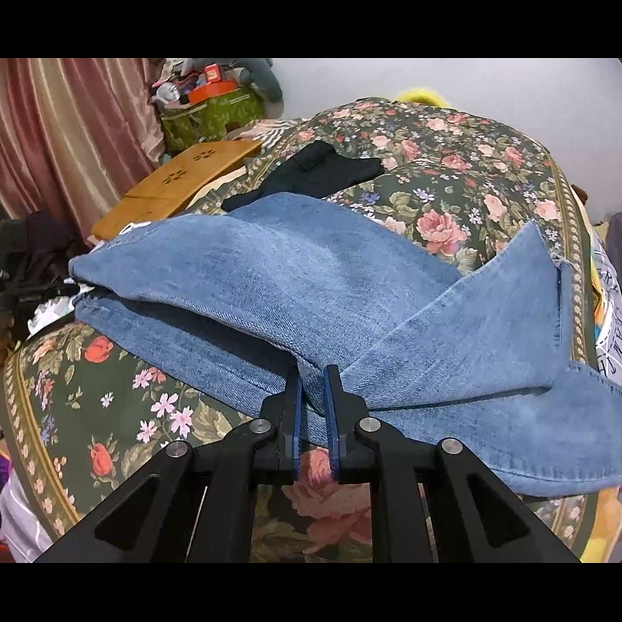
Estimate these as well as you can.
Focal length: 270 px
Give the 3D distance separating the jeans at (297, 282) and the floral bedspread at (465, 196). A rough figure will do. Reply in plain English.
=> The jeans at (297, 282) and the floral bedspread at (465, 196) sit about 28 cm from each other.
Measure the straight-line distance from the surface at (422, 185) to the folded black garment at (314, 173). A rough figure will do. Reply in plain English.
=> The segment joining the surface at (422, 185) and the folded black garment at (314, 173) has a length of 25 cm.
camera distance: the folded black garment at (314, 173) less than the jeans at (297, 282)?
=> Nope.
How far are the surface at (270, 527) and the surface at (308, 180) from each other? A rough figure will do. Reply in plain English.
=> The distance from the surface at (270, 527) to the surface at (308, 180) is 51 cm.
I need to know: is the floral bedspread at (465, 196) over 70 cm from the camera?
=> Nope.
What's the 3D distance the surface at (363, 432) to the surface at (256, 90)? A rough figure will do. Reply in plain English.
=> Taking depth into account, the surface at (363, 432) and the surface at (256, 90) are 182 cm apart.
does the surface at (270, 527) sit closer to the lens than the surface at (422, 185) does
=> Yep.
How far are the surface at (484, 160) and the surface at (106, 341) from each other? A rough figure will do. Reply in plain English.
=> The distance separating the surface at (484, 160) and the surface at (106, 341) is roughly 66 cm.
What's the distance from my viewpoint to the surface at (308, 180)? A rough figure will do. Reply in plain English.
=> By my estimate, the surface at (308, 180) is 46 cm from the camera.
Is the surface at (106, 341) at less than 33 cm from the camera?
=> Yep.
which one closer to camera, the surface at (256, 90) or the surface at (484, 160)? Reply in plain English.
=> The surface at (256, 90) and the surface at (484, 160) differ in depth, and the closer of them is the surface at (484, 160).
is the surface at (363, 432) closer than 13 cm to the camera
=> Yep.
